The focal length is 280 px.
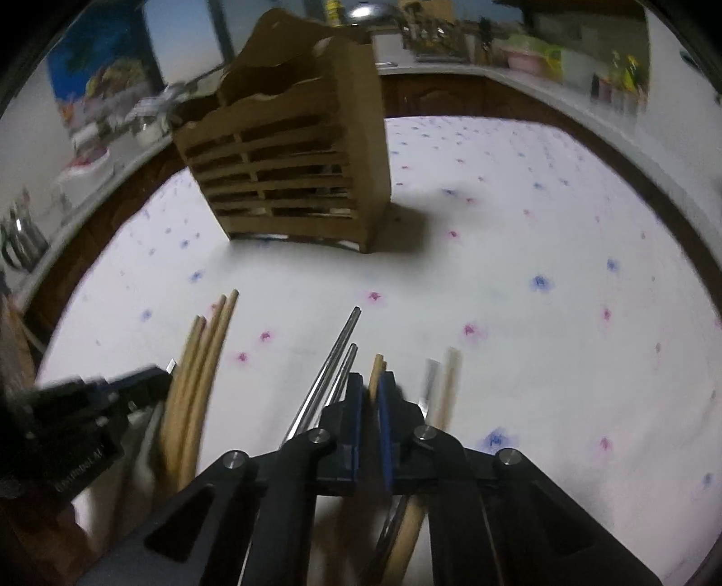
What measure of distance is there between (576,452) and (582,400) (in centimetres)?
2.6

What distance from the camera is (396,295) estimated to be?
15.8cm

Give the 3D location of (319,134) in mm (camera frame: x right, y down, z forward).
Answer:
(-22, -85, 131)

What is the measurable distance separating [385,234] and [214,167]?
13.9 cm

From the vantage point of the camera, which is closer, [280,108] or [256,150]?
[280,108]

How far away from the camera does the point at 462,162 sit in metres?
0.26

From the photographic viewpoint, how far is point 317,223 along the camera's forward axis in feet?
0.61

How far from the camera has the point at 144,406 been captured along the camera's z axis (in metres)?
0.12

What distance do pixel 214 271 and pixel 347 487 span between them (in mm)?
202

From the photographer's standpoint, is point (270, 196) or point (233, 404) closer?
point (233, 404)

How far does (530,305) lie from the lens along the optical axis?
13.6 centimetres

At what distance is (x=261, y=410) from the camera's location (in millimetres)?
125

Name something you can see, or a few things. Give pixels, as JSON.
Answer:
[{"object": "wooden chopstick", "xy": [376, 374]}]

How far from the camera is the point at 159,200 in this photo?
387mm

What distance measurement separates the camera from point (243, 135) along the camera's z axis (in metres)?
0.14

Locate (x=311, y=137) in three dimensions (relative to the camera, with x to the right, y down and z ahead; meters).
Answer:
(-0.027, -0.085, 0.134)

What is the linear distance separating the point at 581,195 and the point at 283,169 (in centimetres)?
26.7
